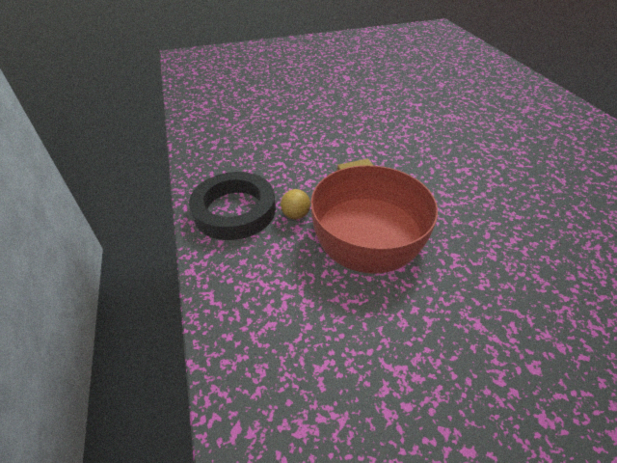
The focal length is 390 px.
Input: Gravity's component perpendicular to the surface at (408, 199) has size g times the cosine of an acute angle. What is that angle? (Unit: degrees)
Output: 78°
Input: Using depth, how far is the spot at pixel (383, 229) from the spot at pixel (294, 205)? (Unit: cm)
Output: 11.8 cm
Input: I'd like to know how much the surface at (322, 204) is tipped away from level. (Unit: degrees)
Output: 77°
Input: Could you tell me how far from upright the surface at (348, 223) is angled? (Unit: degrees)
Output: 90°
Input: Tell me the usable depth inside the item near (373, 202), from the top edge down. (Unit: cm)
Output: 5.0 cm
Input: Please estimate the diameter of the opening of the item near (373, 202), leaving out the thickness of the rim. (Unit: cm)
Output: 14.6 cm
